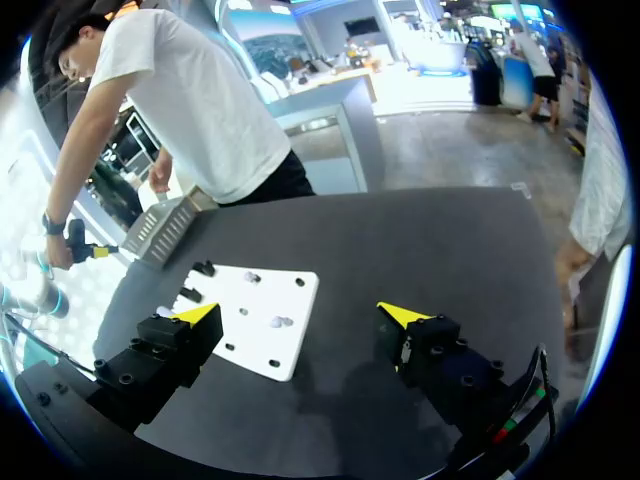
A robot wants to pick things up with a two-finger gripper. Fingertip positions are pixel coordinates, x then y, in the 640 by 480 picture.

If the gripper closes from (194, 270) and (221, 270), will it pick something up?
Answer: Yes

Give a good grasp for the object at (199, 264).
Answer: [[202, 282], [215, 259]]

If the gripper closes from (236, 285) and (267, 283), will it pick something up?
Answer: No

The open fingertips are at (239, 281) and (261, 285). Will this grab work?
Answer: No

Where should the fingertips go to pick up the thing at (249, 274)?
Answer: [[247, 287], [258, 269]]

